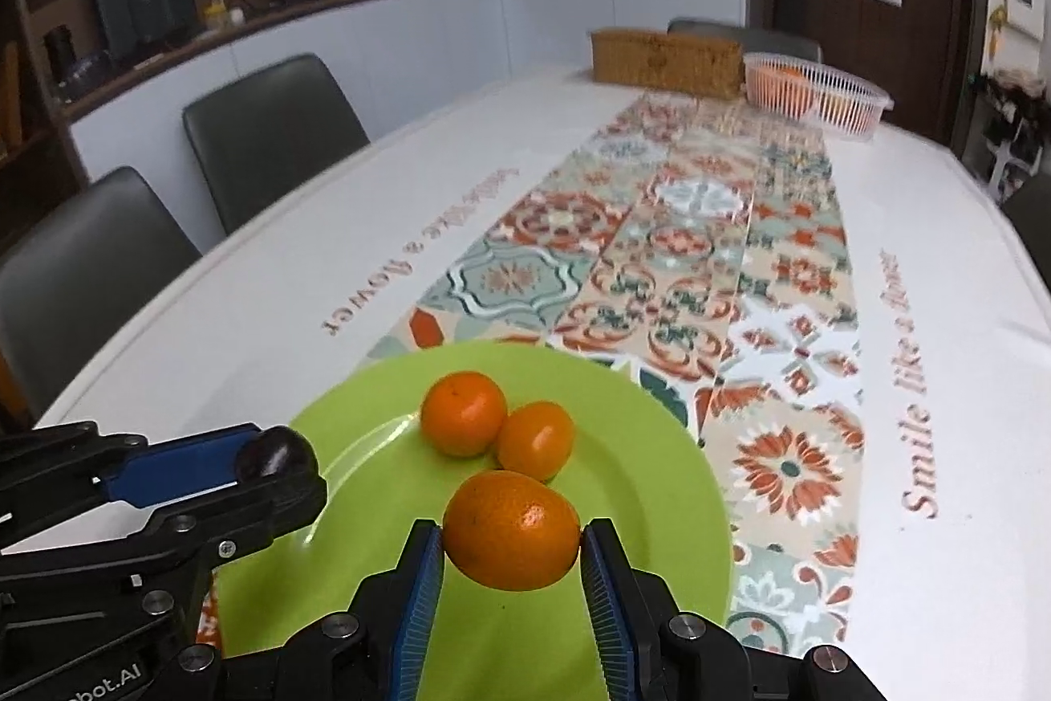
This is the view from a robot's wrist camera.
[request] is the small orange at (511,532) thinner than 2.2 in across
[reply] yes
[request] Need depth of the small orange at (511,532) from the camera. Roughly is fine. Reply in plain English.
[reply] The camera sees the small orange at (511,532) at a depth of 4 in.
